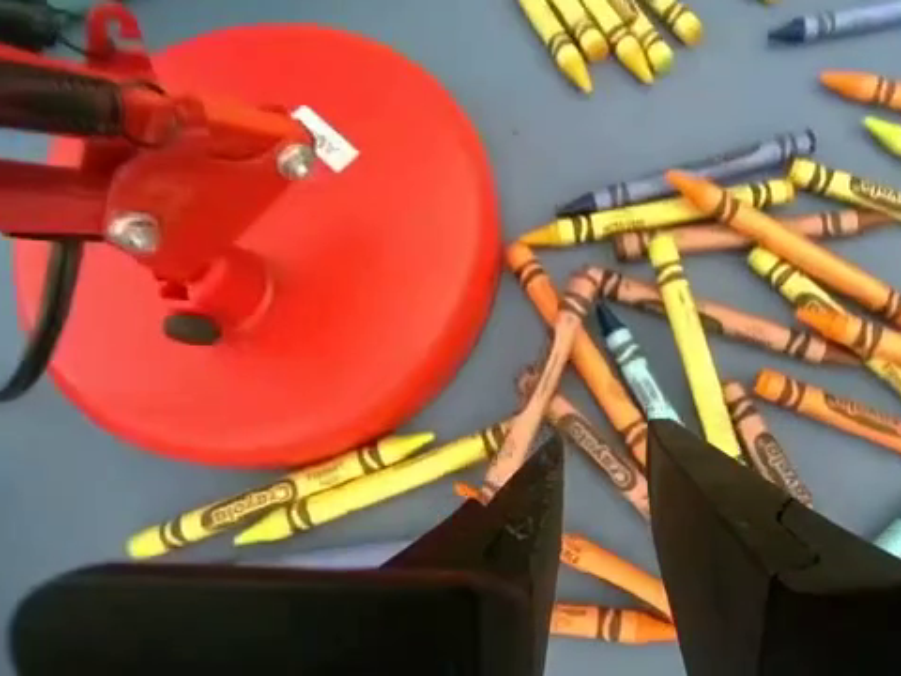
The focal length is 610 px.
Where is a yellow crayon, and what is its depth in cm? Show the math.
Position in the image: (209, 519)
Edge pixels: (128, 551), (430, 433)
Size in the image = √((430 - 128)² + (551 - 433)²) = 324 px
True size ≈ 9.4 cm
Distance from the camera = focal length · true size / size in the image = 610 · 9.4 / 324 = 17.7 cm
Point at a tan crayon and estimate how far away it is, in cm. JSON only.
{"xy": [729, 322], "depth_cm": 18.9}
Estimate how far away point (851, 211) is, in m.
0.205
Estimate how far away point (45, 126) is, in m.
0.096
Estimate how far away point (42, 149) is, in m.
0.220
